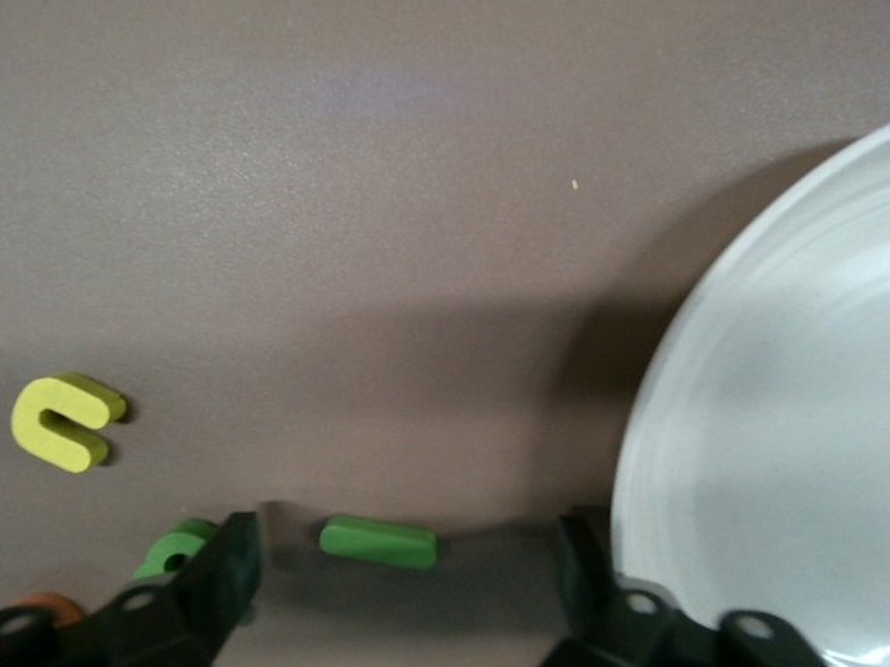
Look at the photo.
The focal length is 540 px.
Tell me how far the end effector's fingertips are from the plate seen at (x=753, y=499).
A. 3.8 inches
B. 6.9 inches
A
